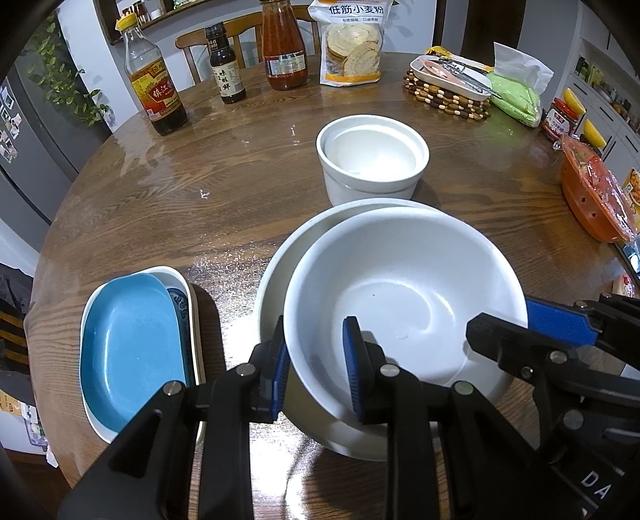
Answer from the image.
In this image, the depth of the wooden bench seen at <240, 192> is roughly 23.1 cm.
The white dish seen at <188, 290> lies at roughly 15.3 cm from the camera.
Of the big white bowl seen at <404, 308> and the point at <483, 314>, the lower depth value goes to the point at <483, 314>.
Along the camera's viewing axis, the point at <132, 173> is 28.1 cm out.
The whole blue dish seen at <132, 352> has a depth from the camera of 15.0 cm.
In camera coordinates, the point at <527, 262> has a depth of 17.5 cm.
In the real scene, the whole blue dish seen at <132, 352> and the big white bowl seen at <404, 308> are separated by 21.2 cm, point to point.
Depth comparison of the point at <420, 187> and the point at <472, 338>: the farther is the point at <420, 187>.
